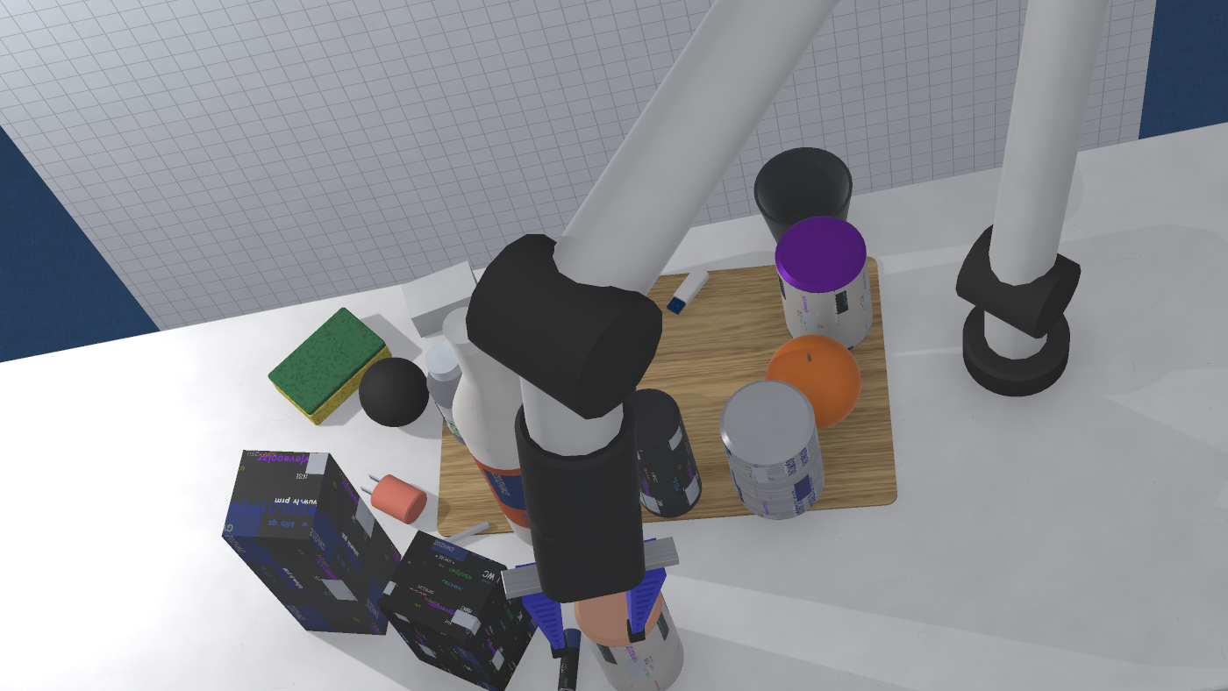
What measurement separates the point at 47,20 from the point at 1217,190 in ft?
3.67

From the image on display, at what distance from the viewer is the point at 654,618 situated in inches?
50.76

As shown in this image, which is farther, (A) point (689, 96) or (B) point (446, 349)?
(B) point (446, 349)

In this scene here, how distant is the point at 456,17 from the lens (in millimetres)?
1810

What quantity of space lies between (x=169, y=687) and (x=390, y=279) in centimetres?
82.7

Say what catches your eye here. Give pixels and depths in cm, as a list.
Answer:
- can [824,280]: 141.6 cm
- block [439,296]: 156.7 cm

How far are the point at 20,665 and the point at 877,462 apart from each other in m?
0.74

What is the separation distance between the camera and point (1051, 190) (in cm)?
126.5

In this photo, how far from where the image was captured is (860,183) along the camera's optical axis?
2.14 metres

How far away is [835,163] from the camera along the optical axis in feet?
4.98

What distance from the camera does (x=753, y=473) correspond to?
1.37 metres

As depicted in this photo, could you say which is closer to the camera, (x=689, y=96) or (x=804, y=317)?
(x=689, y=96)

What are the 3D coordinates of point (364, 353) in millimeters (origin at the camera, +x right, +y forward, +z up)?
(-221, 1562, -7)

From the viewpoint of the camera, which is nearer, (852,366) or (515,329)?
(515,329)

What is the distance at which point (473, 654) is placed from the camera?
4.355 feet

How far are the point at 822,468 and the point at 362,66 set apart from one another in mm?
727

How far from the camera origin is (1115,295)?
149.1 centimetres

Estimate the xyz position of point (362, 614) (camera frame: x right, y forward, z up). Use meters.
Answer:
(-0.201, 1.413, -0.215)
